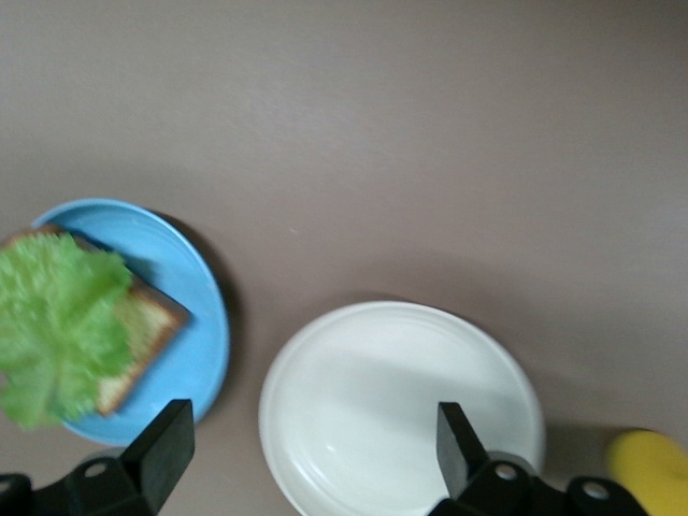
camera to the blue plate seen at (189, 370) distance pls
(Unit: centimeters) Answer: Approx. 33.8cm.
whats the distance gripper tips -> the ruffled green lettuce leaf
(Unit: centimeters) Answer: Approx. 24.6cm.
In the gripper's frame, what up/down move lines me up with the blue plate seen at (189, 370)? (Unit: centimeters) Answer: 5.0cm down.
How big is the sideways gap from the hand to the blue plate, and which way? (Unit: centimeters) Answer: 11.5cm to the left.
